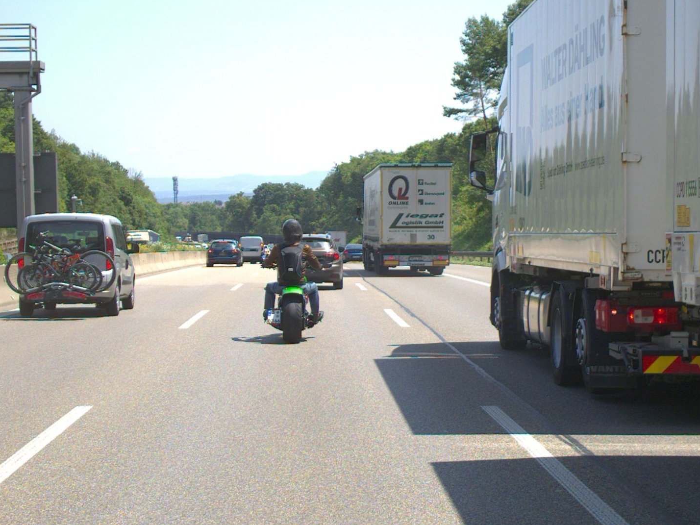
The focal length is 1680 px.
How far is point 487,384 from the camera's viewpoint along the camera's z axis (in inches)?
661

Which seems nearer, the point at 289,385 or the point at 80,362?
the point at 289,385

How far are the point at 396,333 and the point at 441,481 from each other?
14.5 meters

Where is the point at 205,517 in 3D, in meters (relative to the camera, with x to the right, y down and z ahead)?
(-0.77, 1.36, 8.99)

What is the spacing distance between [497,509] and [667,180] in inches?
154

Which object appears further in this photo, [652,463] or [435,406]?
[435,406]

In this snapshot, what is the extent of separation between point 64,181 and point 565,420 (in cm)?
3270

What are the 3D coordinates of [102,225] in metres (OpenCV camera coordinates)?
(-4.24, -0.63, 28.69)

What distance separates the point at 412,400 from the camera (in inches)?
597

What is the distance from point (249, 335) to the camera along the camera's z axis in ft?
78.7

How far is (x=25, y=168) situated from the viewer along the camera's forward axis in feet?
147

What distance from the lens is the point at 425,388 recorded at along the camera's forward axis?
16.1 meters

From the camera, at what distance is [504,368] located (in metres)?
18.7

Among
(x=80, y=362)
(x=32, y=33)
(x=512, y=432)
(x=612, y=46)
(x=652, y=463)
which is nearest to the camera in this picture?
(x=652, y=463)

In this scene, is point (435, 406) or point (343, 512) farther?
point (435, 406)

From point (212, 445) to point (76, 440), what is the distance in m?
1.04

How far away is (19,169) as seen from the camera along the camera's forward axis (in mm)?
44778

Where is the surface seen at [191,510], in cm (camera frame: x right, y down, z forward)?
(-86, 135, 918)

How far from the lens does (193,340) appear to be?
2276 centimetres

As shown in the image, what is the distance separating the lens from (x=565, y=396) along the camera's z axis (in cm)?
1552

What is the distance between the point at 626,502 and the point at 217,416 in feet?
15.8

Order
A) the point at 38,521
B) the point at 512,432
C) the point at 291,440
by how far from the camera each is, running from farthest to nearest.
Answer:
the point at 512,432 → the point at 291,440 → the point at 38,521

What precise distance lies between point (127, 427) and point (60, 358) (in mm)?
6938
